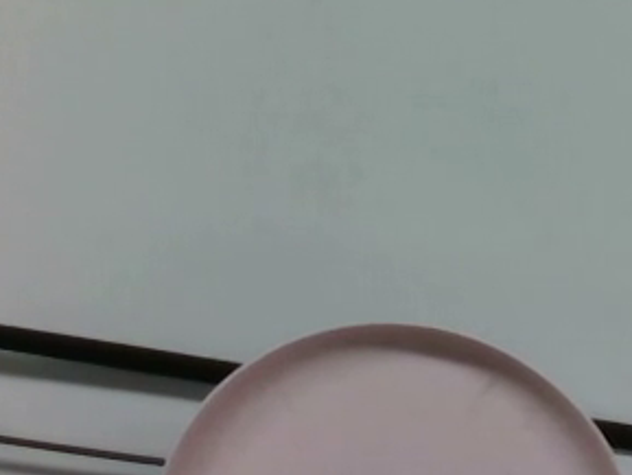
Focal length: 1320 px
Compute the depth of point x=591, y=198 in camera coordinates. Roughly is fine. 22 inches
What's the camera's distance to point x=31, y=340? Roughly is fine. 25 inches
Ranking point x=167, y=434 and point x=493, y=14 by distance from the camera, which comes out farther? point x=167, y=434
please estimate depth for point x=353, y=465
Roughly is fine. 20 inches
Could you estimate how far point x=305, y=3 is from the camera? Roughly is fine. 22 inches
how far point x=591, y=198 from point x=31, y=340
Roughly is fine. 11 inches
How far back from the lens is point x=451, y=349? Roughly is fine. 20 inches
